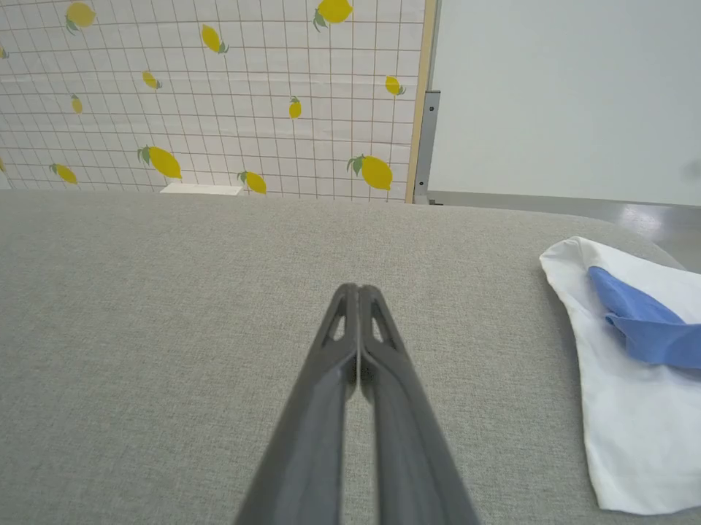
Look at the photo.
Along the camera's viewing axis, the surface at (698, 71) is 35 inches out.
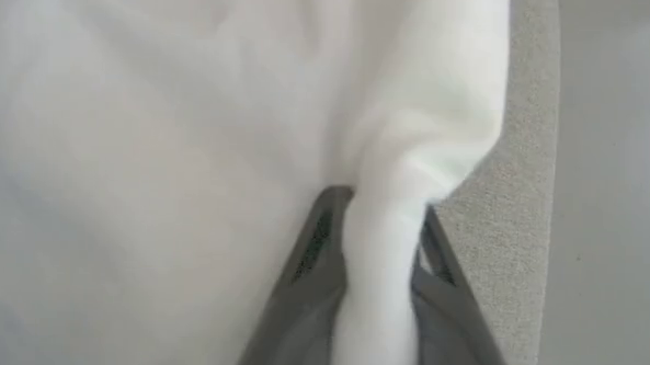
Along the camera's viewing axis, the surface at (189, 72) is 5 inches out.
